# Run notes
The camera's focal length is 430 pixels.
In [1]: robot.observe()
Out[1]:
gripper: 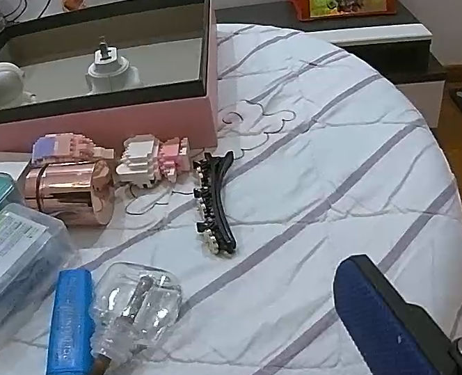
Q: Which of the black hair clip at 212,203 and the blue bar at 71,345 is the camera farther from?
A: The black hair clip.
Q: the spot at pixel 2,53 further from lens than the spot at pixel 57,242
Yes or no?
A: Yes.
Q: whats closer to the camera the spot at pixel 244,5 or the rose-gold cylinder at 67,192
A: The rose-gold cylinder at 67,192.
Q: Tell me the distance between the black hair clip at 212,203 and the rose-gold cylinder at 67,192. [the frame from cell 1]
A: Approximately 96 mm.
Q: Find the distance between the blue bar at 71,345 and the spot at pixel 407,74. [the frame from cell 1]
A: Approximately 1220 mm.
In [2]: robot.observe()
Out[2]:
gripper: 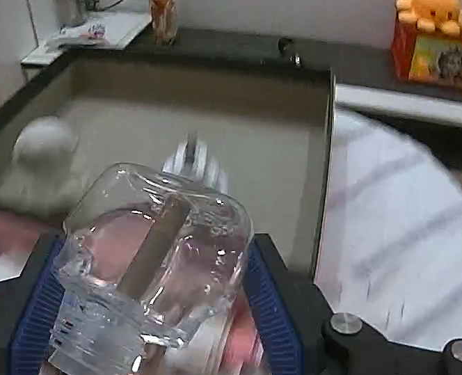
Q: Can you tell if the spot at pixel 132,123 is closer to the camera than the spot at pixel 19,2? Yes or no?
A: Yes.
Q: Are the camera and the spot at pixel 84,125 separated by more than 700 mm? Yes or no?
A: No.
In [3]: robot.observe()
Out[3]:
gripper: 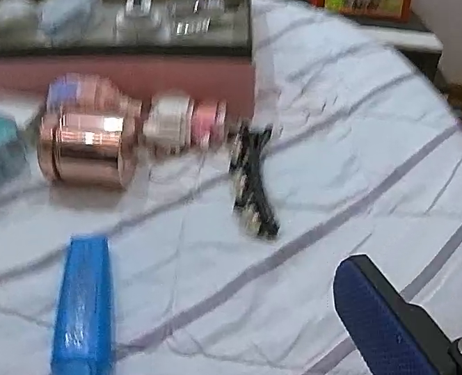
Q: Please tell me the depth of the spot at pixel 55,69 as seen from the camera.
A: Approximately 282 mm.
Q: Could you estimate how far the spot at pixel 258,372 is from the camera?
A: Approximately 177 mm.
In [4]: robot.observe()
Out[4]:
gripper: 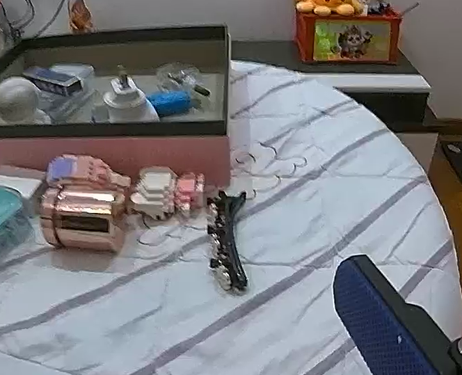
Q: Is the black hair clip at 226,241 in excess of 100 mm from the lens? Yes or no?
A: Yes.
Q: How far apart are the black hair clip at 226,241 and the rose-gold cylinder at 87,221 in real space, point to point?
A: Approximately 94 mm.
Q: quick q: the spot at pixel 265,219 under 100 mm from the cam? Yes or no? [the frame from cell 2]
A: No.
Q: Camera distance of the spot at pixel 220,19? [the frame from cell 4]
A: Approximately 1412 mm.
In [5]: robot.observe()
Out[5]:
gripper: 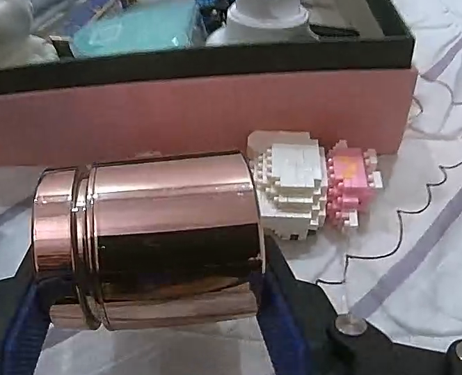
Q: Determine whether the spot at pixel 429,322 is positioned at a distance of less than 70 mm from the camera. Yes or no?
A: No.
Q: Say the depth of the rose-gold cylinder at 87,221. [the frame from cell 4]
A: Approximately 274 mm.
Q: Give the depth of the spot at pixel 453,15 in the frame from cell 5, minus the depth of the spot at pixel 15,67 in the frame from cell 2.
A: -877 mm.
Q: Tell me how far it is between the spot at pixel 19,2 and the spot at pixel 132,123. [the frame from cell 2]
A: Approximately 976 mm.
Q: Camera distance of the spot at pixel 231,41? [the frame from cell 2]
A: Approximately 1281 mm.
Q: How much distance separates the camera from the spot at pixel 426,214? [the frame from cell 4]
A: Approximately 313 mm.
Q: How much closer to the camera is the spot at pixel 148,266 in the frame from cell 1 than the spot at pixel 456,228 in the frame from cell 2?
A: 56 mm.
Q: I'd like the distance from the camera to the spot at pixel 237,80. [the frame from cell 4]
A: Approximately 495 mm.
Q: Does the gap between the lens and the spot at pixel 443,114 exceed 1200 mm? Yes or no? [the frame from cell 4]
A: Yes.
